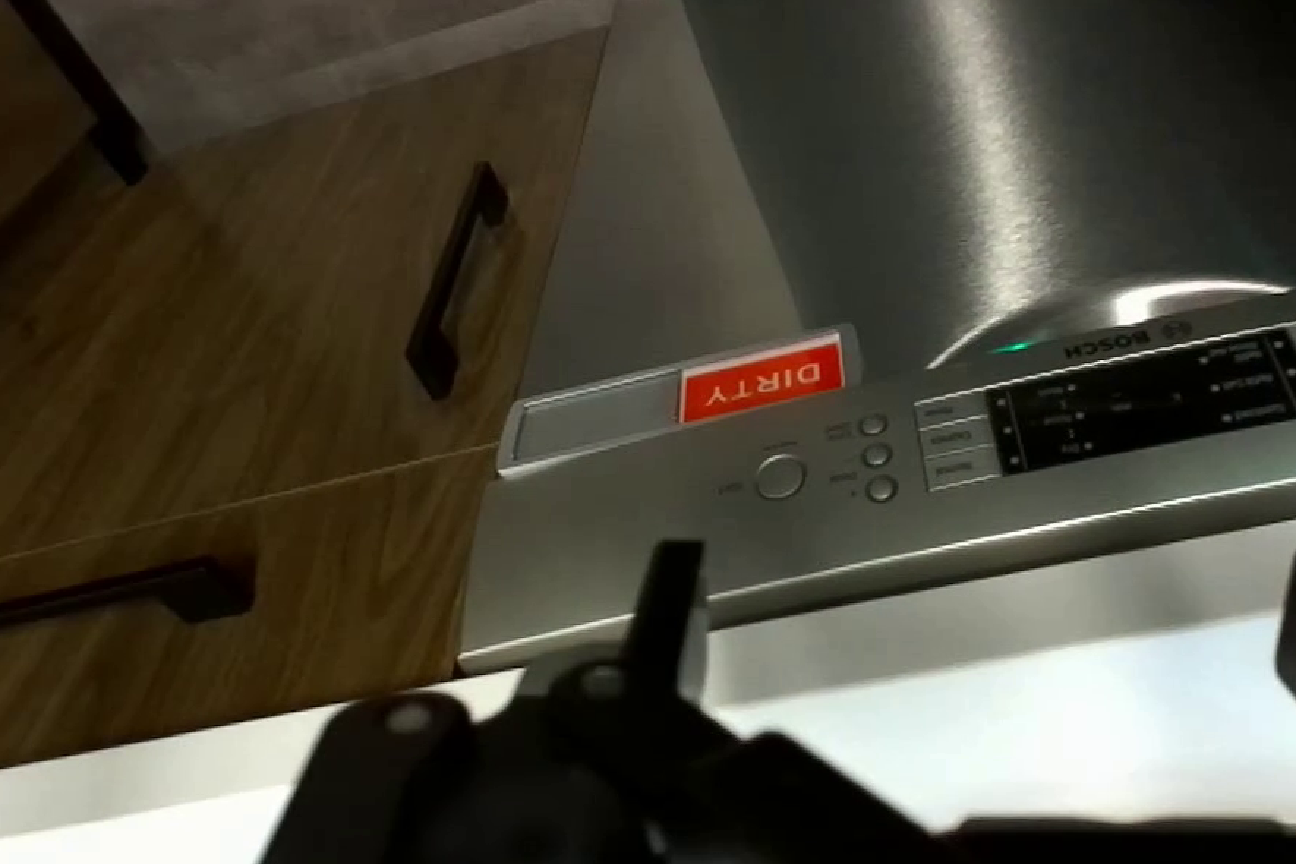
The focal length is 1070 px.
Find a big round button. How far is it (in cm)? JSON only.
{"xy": [778, 475], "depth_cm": 45.0}
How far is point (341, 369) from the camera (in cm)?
66.4
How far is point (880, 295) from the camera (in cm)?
53.0
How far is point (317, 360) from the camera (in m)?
0.679
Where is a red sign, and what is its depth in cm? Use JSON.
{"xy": [791, 372], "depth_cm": 50.1}
